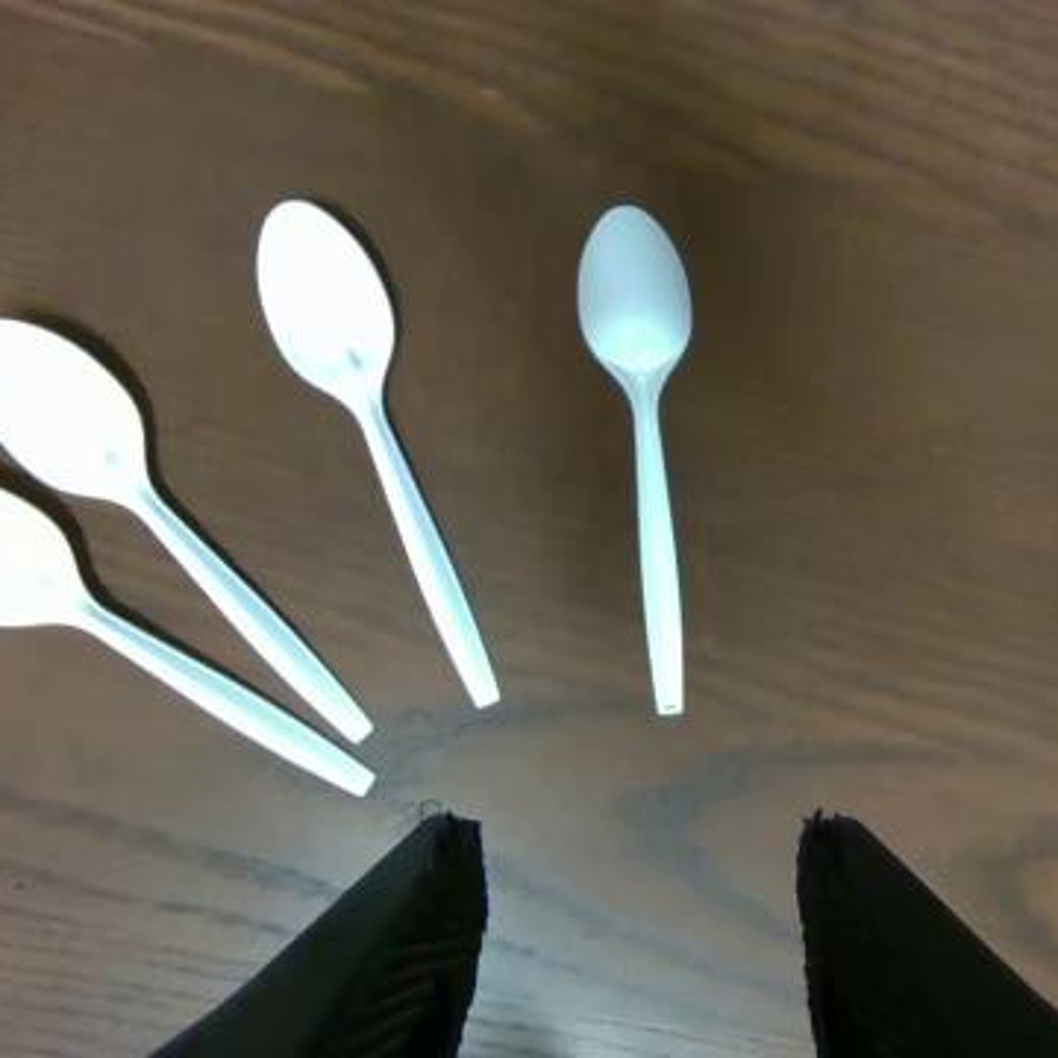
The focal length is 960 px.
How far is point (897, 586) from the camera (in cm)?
31.7
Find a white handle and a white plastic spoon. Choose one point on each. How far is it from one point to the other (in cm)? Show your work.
White handle: at (254, 718), depth ≈ 29.3 cm
White plastic spoon: at (57, 407), depth ≈ 29.4 cm
Gap across the image ≈ 11.4 cm
Depth gap = 29.4 − 29.3 = 0.1 cm
Total distance = √(gap across the image² + depth gap²) = √(11.4² + 0.1²) = 11.4 cm
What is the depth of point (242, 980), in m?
0.287
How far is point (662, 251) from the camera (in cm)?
32.0
